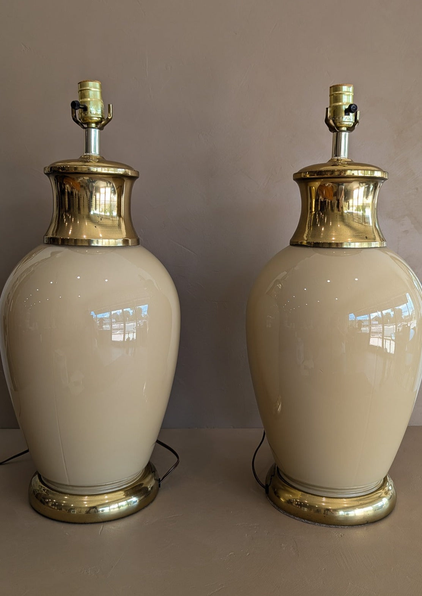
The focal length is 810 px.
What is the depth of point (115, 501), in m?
1.153
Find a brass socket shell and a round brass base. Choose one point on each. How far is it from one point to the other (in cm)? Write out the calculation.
Brass socket shell: at (90, 102), depth ≈ 113.6 cm
Round brass base: at (331, 504), depth ≈ 114.8 cm
Difference across the image ≈ 65.8 cm
Depth difference = 114.8 − 113.6 = 1.2 cm
Distance = √(difference across the image² + depth difference²) = √(65.8² + 1.2²) = 65.8 cm
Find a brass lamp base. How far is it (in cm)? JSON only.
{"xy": [94, 502], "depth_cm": 114.6}
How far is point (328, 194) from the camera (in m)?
1.119
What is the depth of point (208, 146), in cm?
138.3
